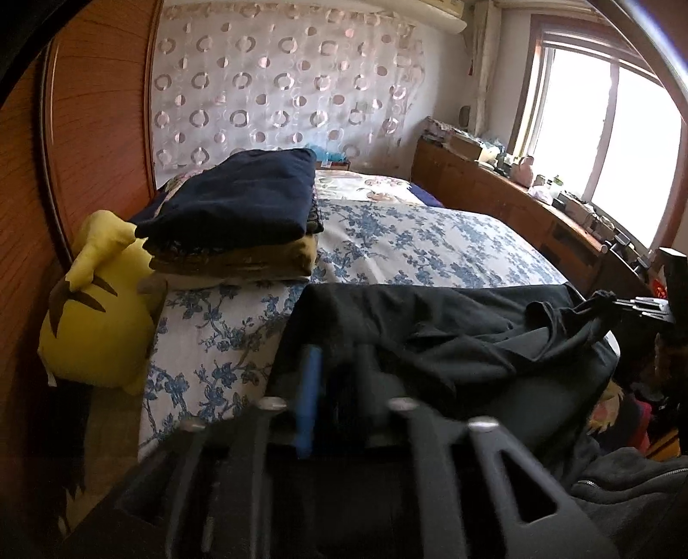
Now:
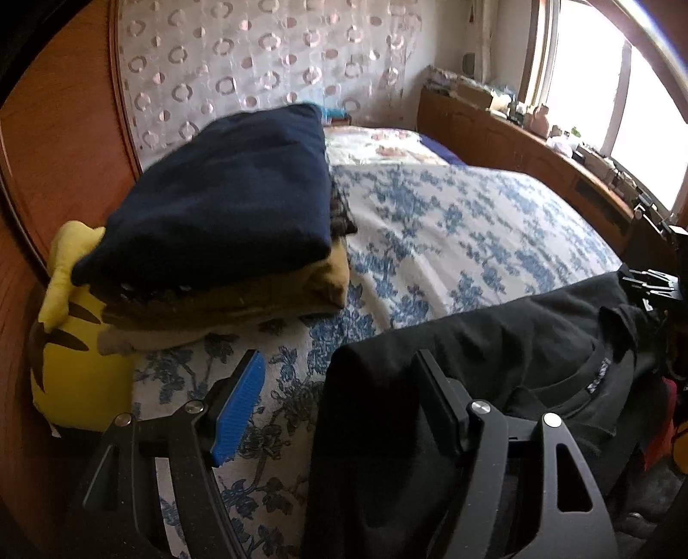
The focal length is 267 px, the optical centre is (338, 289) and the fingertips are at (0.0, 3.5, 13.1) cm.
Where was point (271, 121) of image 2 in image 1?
[278, 159]
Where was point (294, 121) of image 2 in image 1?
[295, 162]
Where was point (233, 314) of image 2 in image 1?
[240, 269]
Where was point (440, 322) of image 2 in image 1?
[368, 285]
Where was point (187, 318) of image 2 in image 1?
[210, 269]
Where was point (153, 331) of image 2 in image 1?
[186, 275]
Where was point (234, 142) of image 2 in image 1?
[252, 171]
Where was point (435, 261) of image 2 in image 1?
[380, 262]
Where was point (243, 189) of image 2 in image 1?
[259, 198]
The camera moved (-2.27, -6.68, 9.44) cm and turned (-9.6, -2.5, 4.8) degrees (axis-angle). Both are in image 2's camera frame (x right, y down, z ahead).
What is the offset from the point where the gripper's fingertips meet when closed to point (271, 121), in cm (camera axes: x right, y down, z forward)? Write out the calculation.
Match in image 1: (278, 159)
Lens distortion: too large to triangulate
Depth by eye ~ 20.8 cm
Right of the camera ~ -6.3 cm
Down from the camera ~ -15.8 cm
From the fingertips = (right, down, depth) - fingertips = (-6.3, -15.8, 20.8) - (0.0, 3.5, 13.1) = (-6.3, -19.3, 7.7) cm
If I closed now, would that point be between the fingertips? no
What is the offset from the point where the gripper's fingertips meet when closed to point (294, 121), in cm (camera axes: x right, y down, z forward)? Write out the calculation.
Match in image 1: (295, 162)
Lens distortion: too large to triangulate
Depth by eye ~ 22.1 cm
Right of the camera ~ -4.2 cm
Down from the camera ~ -16.4 cm
From the fingertips = (right, down, depth) - fingertips = (-4.2, -16.4, 22.1) - (0.0, 3.5, 13.1) = (-4.2, -19.9, 9.0) cm
If I closed now, would that point be between the fingertips? no
